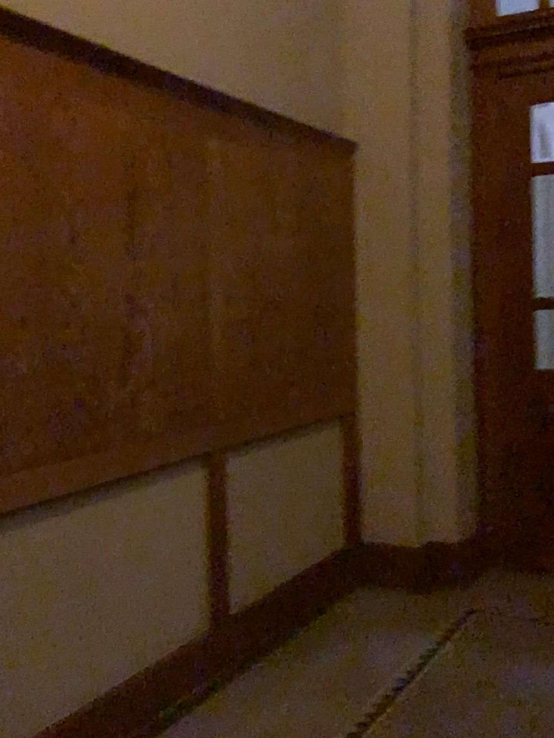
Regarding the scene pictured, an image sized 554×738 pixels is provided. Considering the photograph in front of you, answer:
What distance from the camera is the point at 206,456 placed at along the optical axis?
339 cm

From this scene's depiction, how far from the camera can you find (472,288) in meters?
4.69

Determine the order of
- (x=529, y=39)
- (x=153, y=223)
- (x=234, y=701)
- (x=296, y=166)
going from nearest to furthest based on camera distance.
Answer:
(x=153, y=223) < (x=234, y=701) < (x=296, y=166) < (x=529, y=39)

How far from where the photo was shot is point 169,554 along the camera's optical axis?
3211 millimetres

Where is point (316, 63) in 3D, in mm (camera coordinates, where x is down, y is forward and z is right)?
(-1504, 4207, 199)

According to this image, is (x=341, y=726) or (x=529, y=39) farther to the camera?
(x=529, y=39)

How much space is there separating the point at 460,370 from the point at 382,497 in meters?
0.80

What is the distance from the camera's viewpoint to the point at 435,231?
14.5 feet

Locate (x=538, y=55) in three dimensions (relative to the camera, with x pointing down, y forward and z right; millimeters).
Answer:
(-1622, 4462, 1352)

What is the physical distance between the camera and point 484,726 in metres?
3.05

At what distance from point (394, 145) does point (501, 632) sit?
2339 millimetres

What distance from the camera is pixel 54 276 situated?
101 inches

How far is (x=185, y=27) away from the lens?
10.6 ft

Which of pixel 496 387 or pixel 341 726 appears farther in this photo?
pixel 496 387

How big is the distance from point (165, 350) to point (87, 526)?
68 centimetres

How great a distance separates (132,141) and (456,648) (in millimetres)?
2402

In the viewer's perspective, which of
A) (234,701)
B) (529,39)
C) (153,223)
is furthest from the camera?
(529,39)

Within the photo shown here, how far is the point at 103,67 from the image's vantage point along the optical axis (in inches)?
108

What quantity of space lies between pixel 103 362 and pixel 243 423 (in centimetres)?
98

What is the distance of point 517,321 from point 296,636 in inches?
78.4

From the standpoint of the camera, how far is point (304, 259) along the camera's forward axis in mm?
4108

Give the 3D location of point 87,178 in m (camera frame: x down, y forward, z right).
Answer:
(-0.60, 2.68, -0.59)

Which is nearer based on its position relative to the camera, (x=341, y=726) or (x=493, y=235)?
(x=341, y=726)
